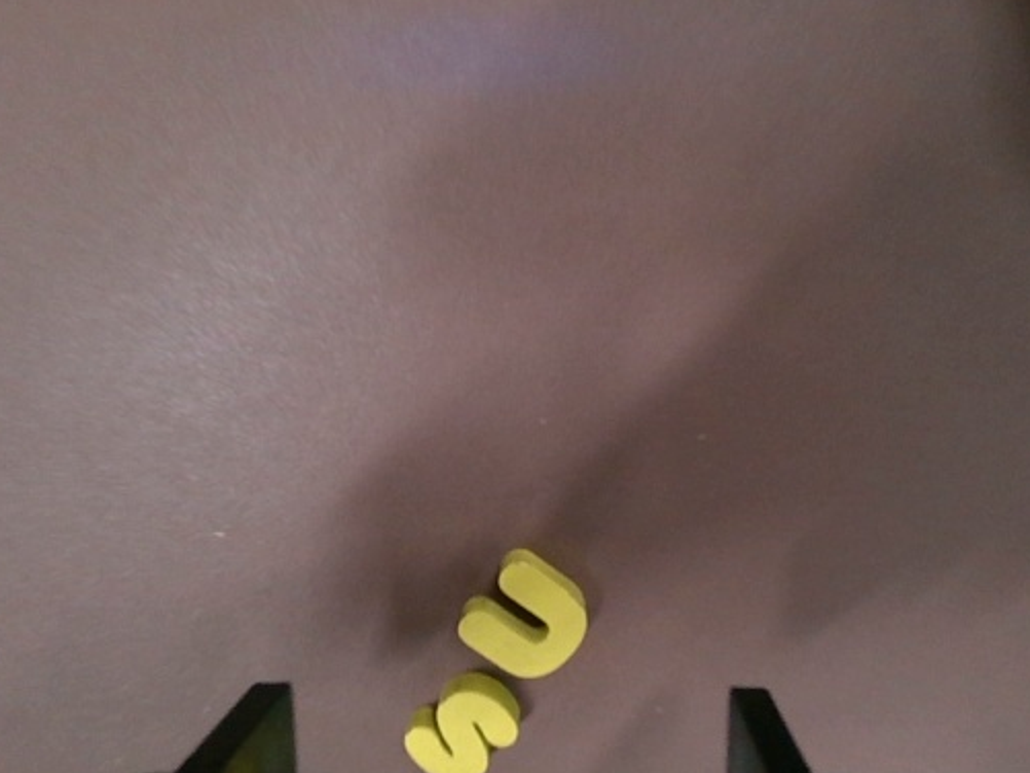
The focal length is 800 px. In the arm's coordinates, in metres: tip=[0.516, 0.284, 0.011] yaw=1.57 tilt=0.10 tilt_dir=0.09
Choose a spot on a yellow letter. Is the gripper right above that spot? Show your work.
Yellow letter: at (521, 648)
Going straight down, the gripper lands at: (520, 678)
Offset right in the image ≈ 0.000 m
Offset up in the image ≈ 0.007 m
Image right, in the arm's axes = (cos(yaw), sin(yaw)) = (cos(1.57), sin(1.57)) = (0.001, 1.000)
Image up, in the arm's axes = (-sin(yaw), cos(yaw)) = (-1.000, 0.001)
Move = offset right × image right + offset up × image up = 0.000 × (0.001, 1.000) + 0.007 × (-1.000, 0.001) = (-0.007, 0.000) m
New position = tip + move = (0.516, 0.284) + (-0.007, 0.000) = (0.509, 0.284) m
Distance to move = √((-0.007)² + 0.000²) = 0.007 m
Lined up (within 0.02 m)? 0.007 < 0.02, so yes
